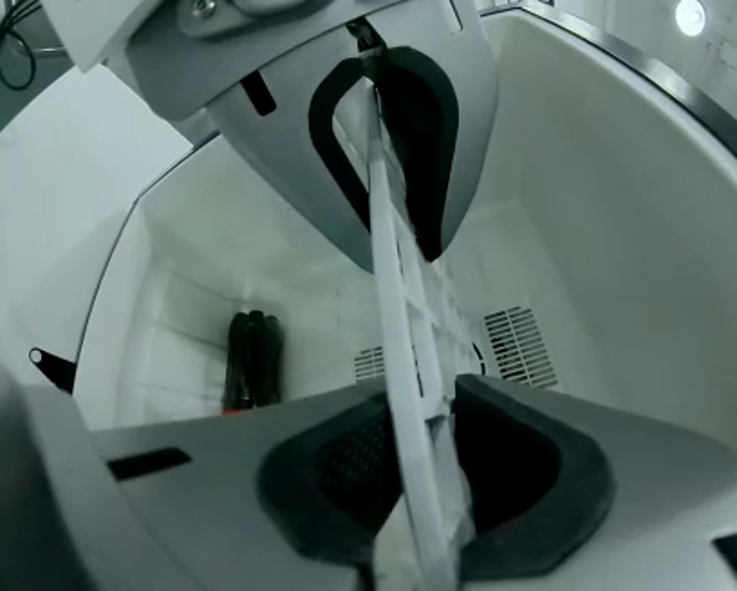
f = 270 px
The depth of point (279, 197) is 27.5 cm.
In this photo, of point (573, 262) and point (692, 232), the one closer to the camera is point (692, 232).
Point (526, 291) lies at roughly 24.1 cm from the camera.
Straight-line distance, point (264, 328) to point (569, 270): 33.9 cm.
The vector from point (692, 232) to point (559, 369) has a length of 18.4 cm.
